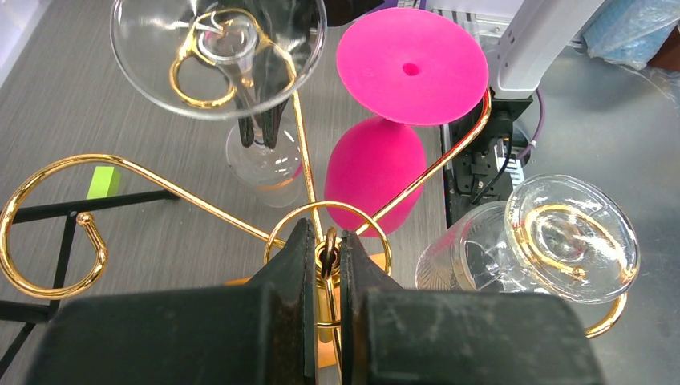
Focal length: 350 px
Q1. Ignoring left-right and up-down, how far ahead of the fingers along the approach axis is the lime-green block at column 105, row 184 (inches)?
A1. Roughly 8.9 in ahead of the tips.

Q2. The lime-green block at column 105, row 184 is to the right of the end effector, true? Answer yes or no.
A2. No.

